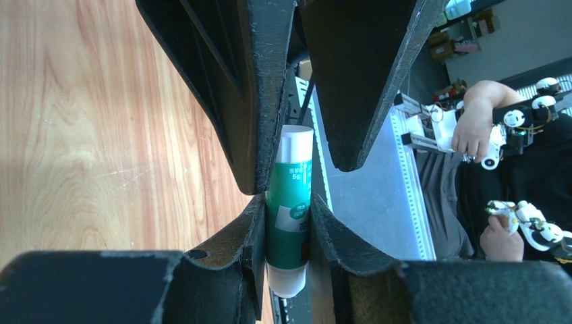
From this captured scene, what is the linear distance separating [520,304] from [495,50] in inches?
232.76

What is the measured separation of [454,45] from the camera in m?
5.095

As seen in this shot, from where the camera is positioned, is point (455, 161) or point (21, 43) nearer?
point (21, 43)

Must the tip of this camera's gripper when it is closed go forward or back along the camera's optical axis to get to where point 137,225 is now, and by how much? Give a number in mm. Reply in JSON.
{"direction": "forward", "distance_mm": 85}

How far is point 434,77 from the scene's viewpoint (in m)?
5.142

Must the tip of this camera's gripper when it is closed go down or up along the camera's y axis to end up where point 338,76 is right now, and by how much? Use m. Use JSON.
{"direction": "up", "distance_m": 0.051}

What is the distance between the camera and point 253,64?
2.69 inches

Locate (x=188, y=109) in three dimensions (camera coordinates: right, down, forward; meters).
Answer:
(-0.104, -0.056, 0.294)

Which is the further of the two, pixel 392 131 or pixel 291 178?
pixel 392 131

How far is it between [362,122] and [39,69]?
234 millimetres

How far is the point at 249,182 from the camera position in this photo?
96 mm

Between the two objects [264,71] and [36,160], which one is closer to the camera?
[264,71]

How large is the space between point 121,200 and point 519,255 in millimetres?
869

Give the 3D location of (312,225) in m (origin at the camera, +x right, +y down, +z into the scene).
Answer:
(0.008, 0.022, 0.107)

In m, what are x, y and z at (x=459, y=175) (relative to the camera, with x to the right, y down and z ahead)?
(0.639, 0.039, 1.104)

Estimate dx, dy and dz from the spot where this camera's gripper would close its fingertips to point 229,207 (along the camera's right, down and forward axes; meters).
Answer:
(-0.063, 0.027, 0.157)

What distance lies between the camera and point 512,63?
4408mm

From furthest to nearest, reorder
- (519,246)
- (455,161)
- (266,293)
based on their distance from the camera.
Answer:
(455,161)
(519,246)
(266,293)

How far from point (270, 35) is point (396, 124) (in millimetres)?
745

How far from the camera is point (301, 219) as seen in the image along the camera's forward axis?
119mm

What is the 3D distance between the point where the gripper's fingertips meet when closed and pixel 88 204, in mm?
160

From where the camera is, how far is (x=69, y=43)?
0.736 feet

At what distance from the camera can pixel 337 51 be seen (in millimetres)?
108

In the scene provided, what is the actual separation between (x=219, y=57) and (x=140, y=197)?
0.204 m

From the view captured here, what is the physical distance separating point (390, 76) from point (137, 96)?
235 millimetres

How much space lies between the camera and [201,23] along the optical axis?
2.81 inches

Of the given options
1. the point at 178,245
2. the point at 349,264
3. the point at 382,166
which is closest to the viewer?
the point at 349,264
